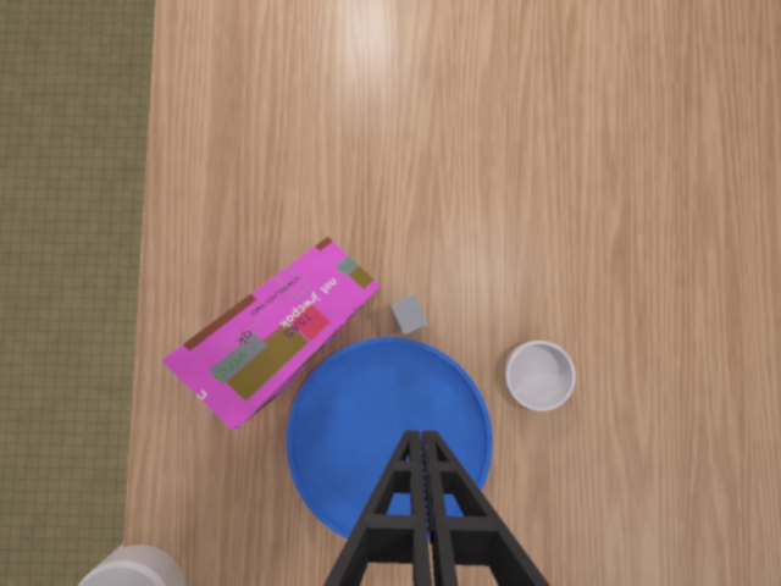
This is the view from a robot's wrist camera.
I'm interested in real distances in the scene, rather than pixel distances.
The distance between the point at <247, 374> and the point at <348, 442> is 12 centimeters.
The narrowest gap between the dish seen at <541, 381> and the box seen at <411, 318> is 8 centimeters.
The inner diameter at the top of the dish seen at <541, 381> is 6 centimeters.
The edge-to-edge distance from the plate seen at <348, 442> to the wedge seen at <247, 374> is 1 centimeter.
